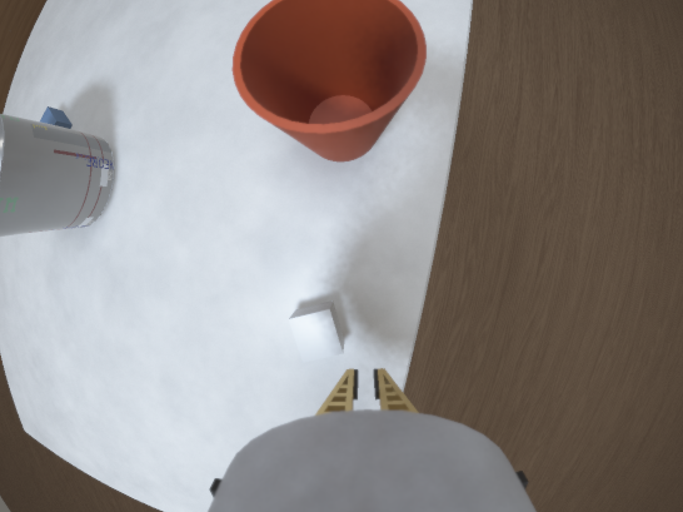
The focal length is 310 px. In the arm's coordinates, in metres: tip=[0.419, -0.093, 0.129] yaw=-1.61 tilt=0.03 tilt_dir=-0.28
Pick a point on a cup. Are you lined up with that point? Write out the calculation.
Cup: pixel (330, 68)
Going straight down, the gripper lands at: (364, 337)
Gap right in the picture ~ -0.017 m
Gap up in the picture ~ 0.156 m
Picture right, in the arm's axes = (cos(yaw), sin(yaw)) = (cos(-1.61), sin(-1.61)) = (-0.039, -0.999)
Picture up, in the arm's axes = (-sin(yaw), cos(yaw)) = (0.999, -0.039)
Move = gap right * picture right + gap up * picture up = -0.017 * (-0.039, -0.999) + 0.156 * (0.999, -0.039) = (0.157, 0.011) m
Target = tip + move = (0.419, -0.093) + (0.157, 0.011) = (0.576, -0.082) m
Length of the move = sqrt(0.157**2 + 0.011**2) = 0.157 m
Lined up (within 0.02 m)? 0.157 >= 0.02, so no
